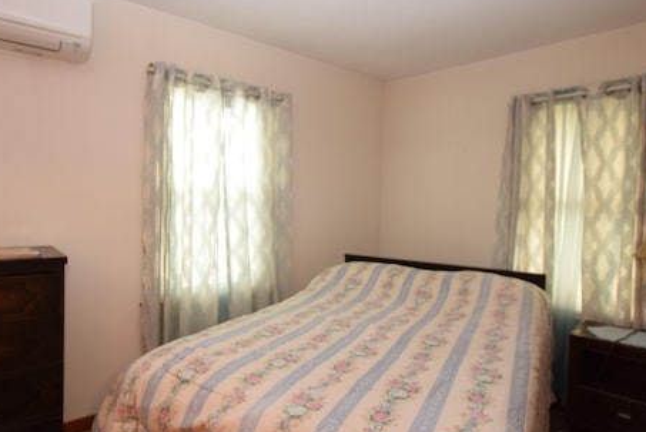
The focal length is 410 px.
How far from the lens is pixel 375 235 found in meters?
3.71

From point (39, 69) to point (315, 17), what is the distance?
1492 millimetres

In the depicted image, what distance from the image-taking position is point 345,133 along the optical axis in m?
3.41

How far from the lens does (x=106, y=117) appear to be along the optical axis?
2.21 meters

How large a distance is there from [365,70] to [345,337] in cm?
233

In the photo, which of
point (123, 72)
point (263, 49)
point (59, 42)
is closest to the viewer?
point (59, 42)

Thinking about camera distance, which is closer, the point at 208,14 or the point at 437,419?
the point at 437,419

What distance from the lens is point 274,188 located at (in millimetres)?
2822

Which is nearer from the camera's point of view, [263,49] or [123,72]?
[123,72]

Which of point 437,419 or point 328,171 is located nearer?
point 437,419

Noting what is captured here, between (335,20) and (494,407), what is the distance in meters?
2.16

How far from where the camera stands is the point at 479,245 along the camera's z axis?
3.07 meters

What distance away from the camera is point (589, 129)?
2496 millimetres

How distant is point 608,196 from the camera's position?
2438 millimetres

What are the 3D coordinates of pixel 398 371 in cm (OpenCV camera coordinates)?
(29, 59, 157)

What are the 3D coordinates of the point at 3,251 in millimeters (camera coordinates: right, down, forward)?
(-1401, 154, 1784)

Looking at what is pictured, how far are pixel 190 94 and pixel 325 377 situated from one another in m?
1.81

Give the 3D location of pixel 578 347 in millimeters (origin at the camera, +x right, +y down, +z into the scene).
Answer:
(1350, 691, 2165)

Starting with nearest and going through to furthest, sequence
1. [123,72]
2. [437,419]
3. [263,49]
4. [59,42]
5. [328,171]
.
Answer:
[437,419] → [59,42] → [123,72] → [263,49] → [328,171]

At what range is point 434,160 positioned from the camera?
10.9ft

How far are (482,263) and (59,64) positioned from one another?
116 inches

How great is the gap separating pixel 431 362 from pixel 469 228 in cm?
170

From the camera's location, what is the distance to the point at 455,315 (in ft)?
7.40
